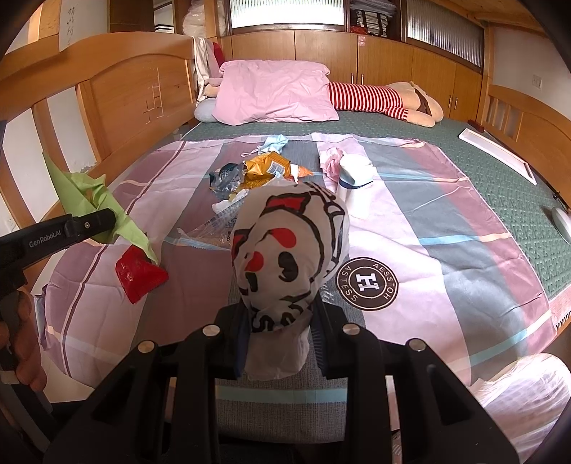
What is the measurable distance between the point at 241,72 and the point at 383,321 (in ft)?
3.27

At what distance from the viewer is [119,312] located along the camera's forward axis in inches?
8.67

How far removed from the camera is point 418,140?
1.944 ft

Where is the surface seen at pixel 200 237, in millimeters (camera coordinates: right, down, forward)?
(-130, 8, 321)

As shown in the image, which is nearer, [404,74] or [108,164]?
[108,164]

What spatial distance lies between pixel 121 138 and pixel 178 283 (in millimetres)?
499

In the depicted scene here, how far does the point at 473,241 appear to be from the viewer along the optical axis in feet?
0.94

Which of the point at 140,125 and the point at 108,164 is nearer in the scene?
the point at 108,164

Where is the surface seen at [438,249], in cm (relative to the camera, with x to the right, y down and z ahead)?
(23.7, 2.8, 28.4)

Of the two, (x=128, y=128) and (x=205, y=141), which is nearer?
(x=128, y=128)

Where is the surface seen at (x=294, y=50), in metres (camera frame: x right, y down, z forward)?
(0.058, -1.070, 0.987)

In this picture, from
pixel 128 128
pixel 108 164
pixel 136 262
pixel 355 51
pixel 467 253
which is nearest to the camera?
pixel 136 262

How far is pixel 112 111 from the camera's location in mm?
391

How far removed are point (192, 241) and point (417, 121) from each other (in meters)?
1.06

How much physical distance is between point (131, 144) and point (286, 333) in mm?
683

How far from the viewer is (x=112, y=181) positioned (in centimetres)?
44.5

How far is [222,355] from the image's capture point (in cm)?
6.7

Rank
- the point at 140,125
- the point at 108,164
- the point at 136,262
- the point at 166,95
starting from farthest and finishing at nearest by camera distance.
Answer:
the point at 166,95, the point at 140,125, the point at 108,164, the point at 136,262

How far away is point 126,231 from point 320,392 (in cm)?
22.3

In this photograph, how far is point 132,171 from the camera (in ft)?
1.64

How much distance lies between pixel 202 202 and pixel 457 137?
44.63 inches

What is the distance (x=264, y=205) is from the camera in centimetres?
10.4

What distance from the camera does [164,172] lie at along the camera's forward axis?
0.50 m
